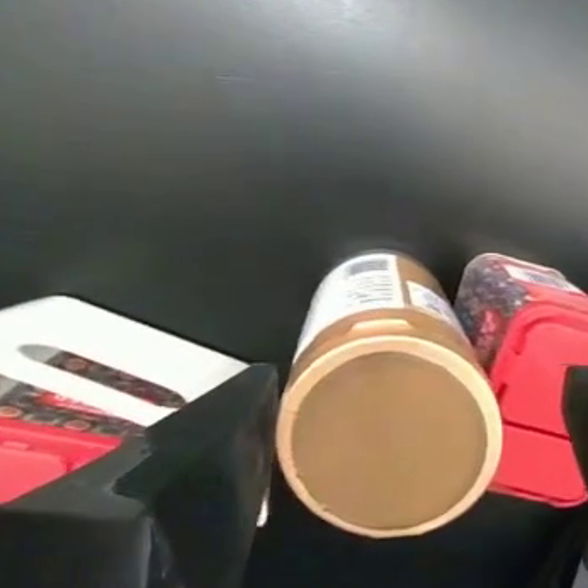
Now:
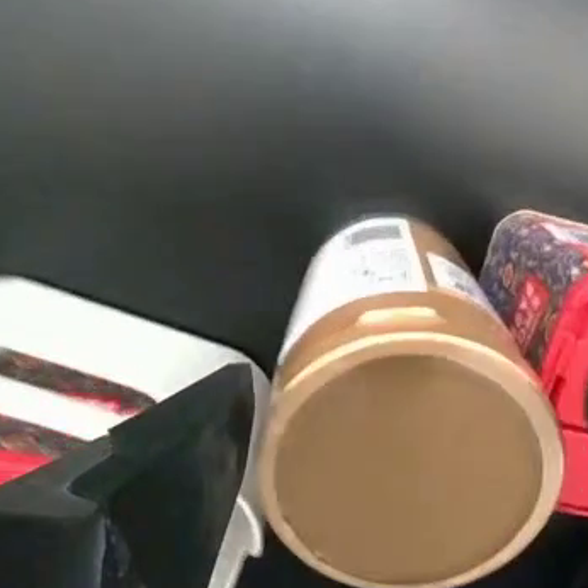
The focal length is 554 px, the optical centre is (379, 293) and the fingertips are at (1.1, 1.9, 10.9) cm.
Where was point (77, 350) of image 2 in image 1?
[121, 355]
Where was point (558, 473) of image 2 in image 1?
[495, 446]
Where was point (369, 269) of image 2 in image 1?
[362, 292]
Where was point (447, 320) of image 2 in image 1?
[419, 328]
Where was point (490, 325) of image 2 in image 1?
[453, 335]
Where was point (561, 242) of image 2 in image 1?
[514, 279]
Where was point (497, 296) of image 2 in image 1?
[465, 322]
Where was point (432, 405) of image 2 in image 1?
[407, 390]
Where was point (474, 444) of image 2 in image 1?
[437, 421]
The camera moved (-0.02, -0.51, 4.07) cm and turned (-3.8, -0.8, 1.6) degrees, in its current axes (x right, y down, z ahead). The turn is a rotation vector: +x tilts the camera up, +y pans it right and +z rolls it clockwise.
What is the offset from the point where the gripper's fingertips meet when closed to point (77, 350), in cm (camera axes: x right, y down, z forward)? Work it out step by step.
Same point in image 1: (121, 355)
Lens distortion: small
With the camera's turn undone = (121, 355) rotated by (3.8, 0.8, -1.6) degrees = (133, 325)
Parallax in x = 133 − 77 = 56 px
Pixels from centre = 133 − 379 = -246 px
Depth = (focal length × move right − pixels from centre × move ahead) ÷ parallax = (554 × (-0.02) − (-246) × 4.07) ÷ 56 = (-11.08 − (-1001.22)) ÷ 56 = 990.14 ÷ 56 = 17.7 cm
Right of the camera ≈ -9.8 cm
Down from the camera ≈ 1.8 cm
Offset = (right, down, depth) − fingertips = (-9.8, 1.8, 17.7) − (1.1, 1.9, 10.9) = (-10.9, -0.1, 6.8) cm
Between the fingers? no
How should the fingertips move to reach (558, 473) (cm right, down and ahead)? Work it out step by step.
Same point in image 1: (495, 446)
Lens distortion: small
With the camera's turn undone = (495, 446) rotated by (3.8, 0.8, -1.6) degrees = (505, 404)
Parallax in y = 404 − 473 = -69 px
Pixels from centre = 404 − 293 = 111 px
Depth = (focal length × move down − pixels from centre × move ahead) ÷ parallax = (554 × (-0.51) − 111 × 4.07) ÷ (-69) = (-282.54 − 451.77) ÷ (-69) = -734.31 ÷ (-69) = 10.6 cm
Right of the camera = (x − centre x) × depth ÷ focal length = (558 − 379) × 10.6 ÷ 554 = 3.4 cm
Down from the camera = (y − centre y) × depth ÷ focal length = (473 − 293) × 10.6 ÷ 554 = 3.4 cm
Offset = (right, down, depth) − fingertips = (3.4, 3.4, 10.6) − (1.1, 1.9, 10.9) = (2.3, 1.5, -0.3) cm
Between the fingers? maybe
